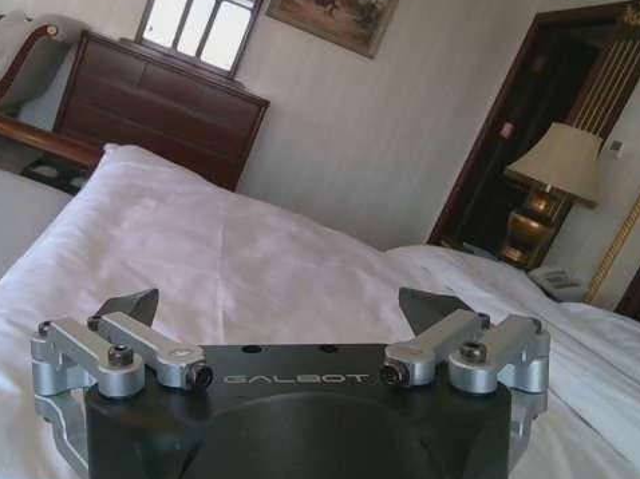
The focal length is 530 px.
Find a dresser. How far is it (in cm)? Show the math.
Position in the image: (131, 94)
Opposite edges: (68, 78), (253, 140)
Size in the image = √((253 - 68)² + (140 - 78)²) = 195 px
Real size ≈ 112.1 cm
Distance = focal length · real size / size in the image = 530 · 112.1 / 195 = 304.7 cm
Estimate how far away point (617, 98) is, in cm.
260.3
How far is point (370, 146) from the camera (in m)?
3.705
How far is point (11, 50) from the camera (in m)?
2.733
